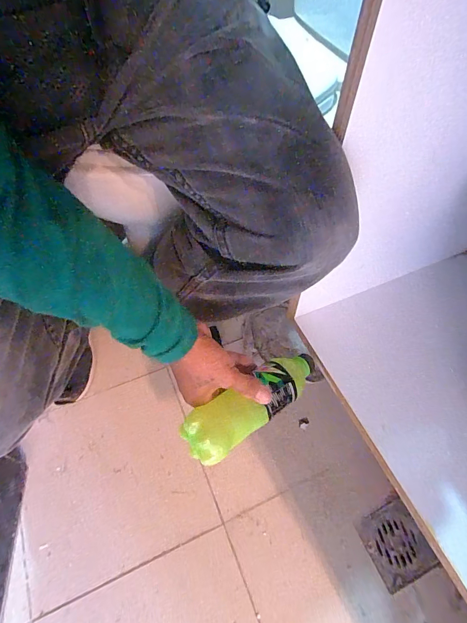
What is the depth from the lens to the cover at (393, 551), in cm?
55.1
